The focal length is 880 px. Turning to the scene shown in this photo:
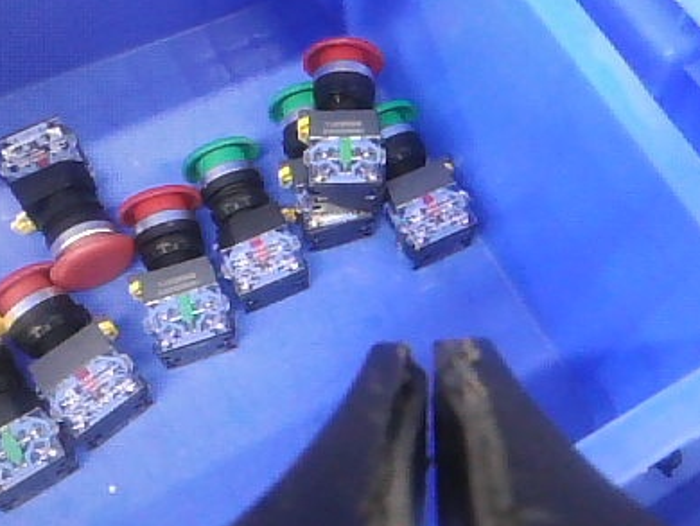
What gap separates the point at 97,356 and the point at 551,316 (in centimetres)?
19.9

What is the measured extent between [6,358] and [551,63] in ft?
0.840

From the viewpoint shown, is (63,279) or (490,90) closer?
(490,90)

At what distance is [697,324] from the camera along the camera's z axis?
291mm

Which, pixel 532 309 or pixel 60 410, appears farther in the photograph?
pixel 532 309

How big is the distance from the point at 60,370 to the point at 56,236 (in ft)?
0.206

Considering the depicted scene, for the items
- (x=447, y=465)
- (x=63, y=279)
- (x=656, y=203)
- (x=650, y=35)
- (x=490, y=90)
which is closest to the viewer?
(x=447, y=465)

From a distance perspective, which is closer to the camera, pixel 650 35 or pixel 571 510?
pixel 571 510

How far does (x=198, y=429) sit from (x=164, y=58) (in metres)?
0.200

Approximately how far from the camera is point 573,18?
0.296 meters

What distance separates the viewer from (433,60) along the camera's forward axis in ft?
1.288

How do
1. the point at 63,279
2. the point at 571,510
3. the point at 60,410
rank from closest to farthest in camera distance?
1. the point at 571,510
2. the point at 60,410
3. the point at 63,279

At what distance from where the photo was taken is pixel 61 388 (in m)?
0.379

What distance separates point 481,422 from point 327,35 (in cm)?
41.5

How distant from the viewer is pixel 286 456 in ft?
1.306

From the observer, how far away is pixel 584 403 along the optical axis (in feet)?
1.313

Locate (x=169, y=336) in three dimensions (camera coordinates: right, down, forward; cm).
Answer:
(-7.7, 3.1, 39.1)

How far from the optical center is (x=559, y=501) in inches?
3.15

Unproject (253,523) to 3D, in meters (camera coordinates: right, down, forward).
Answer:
(-0.008, 0.023, 0.081)

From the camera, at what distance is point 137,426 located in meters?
0.402

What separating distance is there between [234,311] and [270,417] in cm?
5.2

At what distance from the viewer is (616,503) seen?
80mm

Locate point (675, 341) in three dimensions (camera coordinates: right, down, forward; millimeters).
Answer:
(116, 28, 309)
